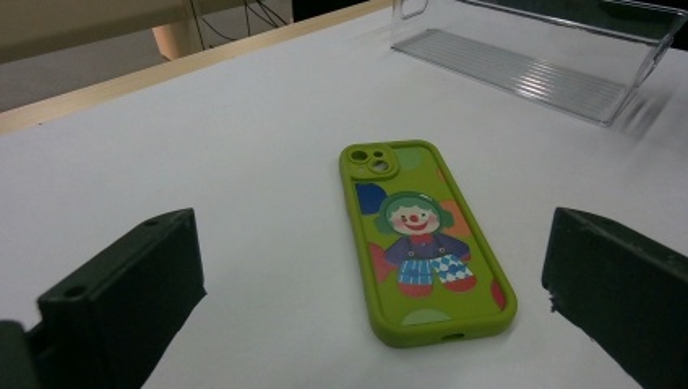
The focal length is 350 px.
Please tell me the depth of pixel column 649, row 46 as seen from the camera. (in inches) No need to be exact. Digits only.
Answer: 11
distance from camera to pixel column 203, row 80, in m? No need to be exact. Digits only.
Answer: 0.37
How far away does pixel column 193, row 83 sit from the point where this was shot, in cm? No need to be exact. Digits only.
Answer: 36
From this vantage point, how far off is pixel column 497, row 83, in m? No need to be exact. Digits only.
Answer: 0.37
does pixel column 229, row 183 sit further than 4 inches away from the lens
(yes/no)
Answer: Yes
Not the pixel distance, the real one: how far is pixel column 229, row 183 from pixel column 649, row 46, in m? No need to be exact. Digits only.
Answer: 0.34
